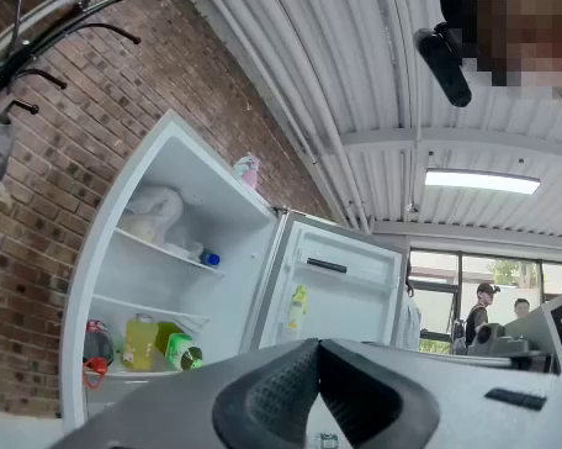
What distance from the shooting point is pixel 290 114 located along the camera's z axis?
1.366m

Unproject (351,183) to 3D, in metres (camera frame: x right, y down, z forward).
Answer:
(0.735, -0.457, 1.881)

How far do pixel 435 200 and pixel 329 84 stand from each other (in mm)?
1917

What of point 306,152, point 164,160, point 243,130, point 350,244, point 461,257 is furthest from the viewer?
point 461,257

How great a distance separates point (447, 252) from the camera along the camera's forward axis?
89.34 inches

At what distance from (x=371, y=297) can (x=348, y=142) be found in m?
1.578

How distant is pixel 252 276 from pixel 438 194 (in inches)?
96.54

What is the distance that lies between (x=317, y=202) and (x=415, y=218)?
168.3 cm

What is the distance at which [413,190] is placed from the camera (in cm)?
174.4

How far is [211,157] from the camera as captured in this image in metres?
0.477

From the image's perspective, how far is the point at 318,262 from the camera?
0.526m

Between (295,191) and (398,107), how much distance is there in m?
1.195

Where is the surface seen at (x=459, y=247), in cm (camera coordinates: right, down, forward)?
(279.4, 27.4, 211.5)

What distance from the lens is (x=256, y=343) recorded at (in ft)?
1.627

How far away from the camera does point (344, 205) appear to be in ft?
7.533

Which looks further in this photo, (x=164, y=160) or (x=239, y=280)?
(x=239, y=280)

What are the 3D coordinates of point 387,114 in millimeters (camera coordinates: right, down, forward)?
(887, -1019, 1388)

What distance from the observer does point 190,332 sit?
25.68 inches

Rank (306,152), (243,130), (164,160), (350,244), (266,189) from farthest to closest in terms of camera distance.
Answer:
(306,152)
(266,189)
(243,130)
(350,244)
(164,160)

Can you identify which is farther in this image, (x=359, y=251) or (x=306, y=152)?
(x=306, y=152)

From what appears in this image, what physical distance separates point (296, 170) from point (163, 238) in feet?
4.570

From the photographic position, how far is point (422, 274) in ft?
7.780
